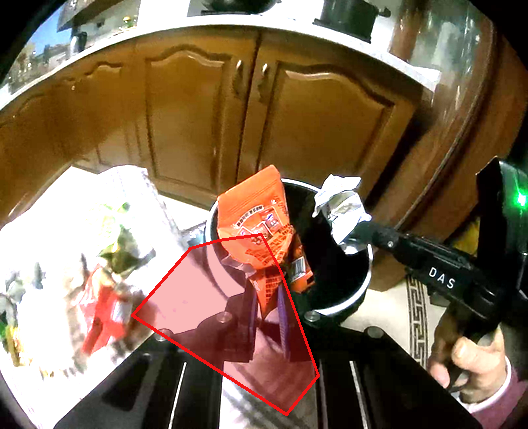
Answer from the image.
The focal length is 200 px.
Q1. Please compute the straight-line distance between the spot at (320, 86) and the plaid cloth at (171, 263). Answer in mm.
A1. 473 mm

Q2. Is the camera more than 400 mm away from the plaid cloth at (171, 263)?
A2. nope

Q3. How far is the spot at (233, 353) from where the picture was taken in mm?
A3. 65 mm

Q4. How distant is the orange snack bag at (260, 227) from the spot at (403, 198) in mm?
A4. 585 mm

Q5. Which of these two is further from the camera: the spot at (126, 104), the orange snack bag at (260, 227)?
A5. the spot at (126, 104)

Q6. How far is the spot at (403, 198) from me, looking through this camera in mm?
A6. 522 mm

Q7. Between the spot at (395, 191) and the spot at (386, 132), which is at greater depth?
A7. the spot at (395, 191)

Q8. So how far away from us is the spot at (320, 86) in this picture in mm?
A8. 395 mm

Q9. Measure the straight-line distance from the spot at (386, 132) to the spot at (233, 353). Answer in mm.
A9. 528 mm

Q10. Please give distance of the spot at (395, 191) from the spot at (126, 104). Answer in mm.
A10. 1071 mm

